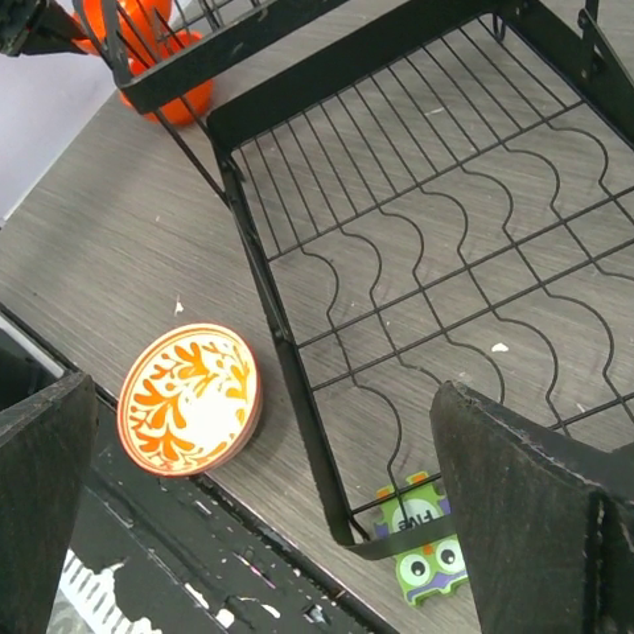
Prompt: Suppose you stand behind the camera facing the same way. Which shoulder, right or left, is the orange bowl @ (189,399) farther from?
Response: Right

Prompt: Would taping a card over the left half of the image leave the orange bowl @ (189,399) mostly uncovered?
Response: No

